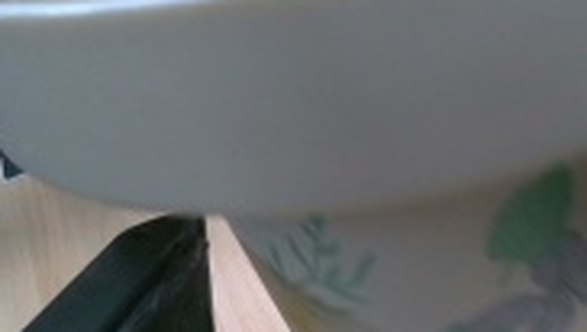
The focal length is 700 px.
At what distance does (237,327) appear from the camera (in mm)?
293

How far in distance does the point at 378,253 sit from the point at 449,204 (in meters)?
0.011

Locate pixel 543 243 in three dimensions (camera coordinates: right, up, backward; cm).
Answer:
(3.0, -0.9, -8.0)

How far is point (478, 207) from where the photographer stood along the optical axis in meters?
0.074

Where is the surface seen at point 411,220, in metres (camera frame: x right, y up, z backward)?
(0.013, -0.006, -0.075)

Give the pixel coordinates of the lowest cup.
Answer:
(437, 311)

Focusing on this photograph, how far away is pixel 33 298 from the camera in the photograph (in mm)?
348

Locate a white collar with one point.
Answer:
[388,56]

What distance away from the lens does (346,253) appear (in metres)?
0.081

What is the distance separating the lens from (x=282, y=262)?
88 millimetres

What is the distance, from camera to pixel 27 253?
0.381m

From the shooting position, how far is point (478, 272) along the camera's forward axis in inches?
3.16

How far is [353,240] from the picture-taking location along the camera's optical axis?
7.9 cm

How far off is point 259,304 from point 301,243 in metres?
0.225
